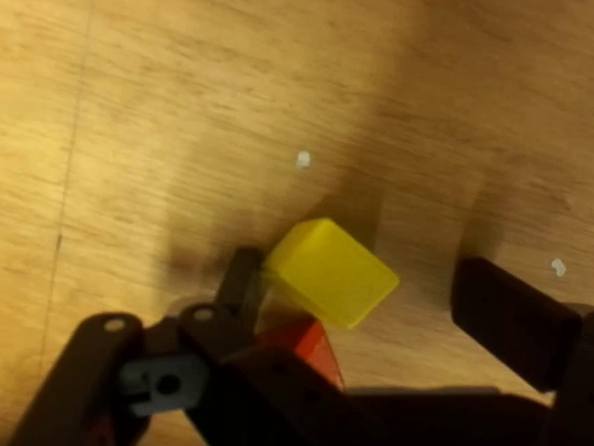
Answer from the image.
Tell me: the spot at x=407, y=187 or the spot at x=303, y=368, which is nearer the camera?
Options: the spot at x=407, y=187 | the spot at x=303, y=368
the spot at x=303, y=368
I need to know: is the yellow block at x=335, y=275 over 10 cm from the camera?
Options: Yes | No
Yes
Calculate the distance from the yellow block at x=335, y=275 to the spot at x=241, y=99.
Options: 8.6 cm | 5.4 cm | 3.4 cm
5.4 cm
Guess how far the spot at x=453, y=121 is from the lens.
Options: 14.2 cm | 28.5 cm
14.2 cm
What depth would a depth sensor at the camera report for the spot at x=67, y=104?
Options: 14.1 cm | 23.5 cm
14.1 cm
